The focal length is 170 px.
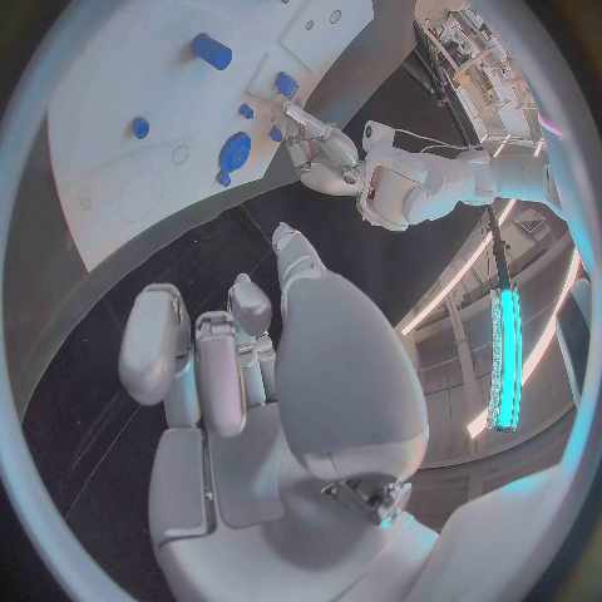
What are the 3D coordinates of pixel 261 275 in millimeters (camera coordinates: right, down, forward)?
(-188, -115, 929)

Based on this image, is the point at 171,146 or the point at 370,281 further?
the point at 370,281

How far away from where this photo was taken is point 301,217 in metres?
0.975

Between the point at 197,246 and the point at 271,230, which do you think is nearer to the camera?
the point at 197,246

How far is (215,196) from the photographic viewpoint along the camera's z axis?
28.9cm

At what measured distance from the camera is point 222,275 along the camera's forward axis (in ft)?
2.649

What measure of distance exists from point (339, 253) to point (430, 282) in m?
0.745

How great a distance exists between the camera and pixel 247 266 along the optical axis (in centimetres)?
88.8

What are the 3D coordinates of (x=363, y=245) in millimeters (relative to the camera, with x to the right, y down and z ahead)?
(430, -284, 1002)

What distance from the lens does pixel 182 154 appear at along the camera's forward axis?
155mm

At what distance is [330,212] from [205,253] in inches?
28.62

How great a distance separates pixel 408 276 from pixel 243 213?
1.124m

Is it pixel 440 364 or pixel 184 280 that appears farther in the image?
pixel 440 364

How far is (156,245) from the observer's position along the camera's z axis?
23.1 cm

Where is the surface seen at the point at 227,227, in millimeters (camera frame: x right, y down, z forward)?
(-359, -313, 826)

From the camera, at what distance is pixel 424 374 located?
240.5cm

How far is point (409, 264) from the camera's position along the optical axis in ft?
3.295

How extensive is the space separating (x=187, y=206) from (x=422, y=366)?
3.469m

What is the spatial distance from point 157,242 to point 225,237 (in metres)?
0.630

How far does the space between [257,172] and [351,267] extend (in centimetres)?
84.6

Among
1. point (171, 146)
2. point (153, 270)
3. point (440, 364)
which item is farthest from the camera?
point (440, 364)

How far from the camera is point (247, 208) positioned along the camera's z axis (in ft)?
2.889

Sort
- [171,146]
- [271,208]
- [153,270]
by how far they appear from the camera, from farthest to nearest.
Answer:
[271,208] → [153,270] → [171,146]
